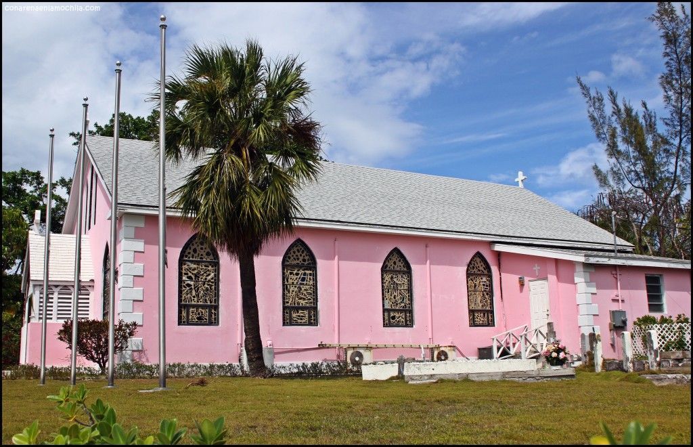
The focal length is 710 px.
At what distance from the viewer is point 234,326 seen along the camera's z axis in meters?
21.8

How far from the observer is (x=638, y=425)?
13.7 feet

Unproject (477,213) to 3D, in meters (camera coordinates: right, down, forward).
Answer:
(5.34, -0.43, 29.11)

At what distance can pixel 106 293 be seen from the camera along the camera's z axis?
22.4 m

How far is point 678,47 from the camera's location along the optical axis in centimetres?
2702

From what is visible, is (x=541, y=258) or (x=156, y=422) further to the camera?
(x=541, y=258)

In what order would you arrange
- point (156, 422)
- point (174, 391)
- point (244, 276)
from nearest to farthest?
point (156, 422) → point (174, 391) → point (244, 276)

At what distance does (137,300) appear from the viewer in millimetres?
20312

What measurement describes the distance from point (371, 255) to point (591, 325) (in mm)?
7765

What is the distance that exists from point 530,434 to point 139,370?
43.1 ft

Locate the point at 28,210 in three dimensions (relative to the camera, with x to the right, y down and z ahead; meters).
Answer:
(-16.69, -0.69, 37.53)

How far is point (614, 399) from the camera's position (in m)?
11.9

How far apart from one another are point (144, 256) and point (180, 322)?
7.19ft

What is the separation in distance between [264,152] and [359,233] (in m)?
6.87

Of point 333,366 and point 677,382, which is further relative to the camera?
point 333,366

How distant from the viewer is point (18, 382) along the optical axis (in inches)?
669

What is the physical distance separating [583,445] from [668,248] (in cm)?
3621

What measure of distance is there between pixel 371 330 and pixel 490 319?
5.33m

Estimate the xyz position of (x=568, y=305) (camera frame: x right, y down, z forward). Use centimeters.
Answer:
(765, 284, 2466)

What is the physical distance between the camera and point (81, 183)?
79.8 ft

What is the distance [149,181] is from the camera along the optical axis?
22.5m

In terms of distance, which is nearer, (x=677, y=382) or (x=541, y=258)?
(x=677, y=382)

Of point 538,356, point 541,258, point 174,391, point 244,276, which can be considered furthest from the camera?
point 541,258
